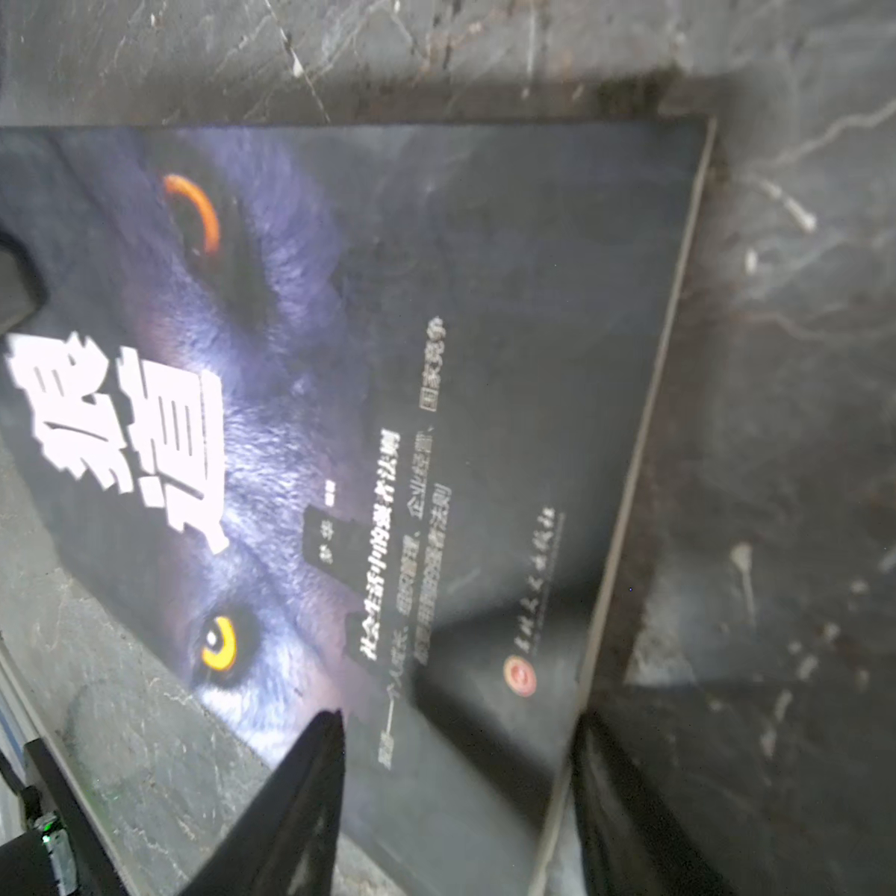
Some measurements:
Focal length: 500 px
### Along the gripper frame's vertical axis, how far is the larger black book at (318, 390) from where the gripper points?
2.0 in up

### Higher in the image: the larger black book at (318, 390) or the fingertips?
the larger black book at (318, 390)

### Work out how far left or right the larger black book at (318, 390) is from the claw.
1.0 in to the left

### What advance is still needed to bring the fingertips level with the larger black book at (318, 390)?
~1.4 in

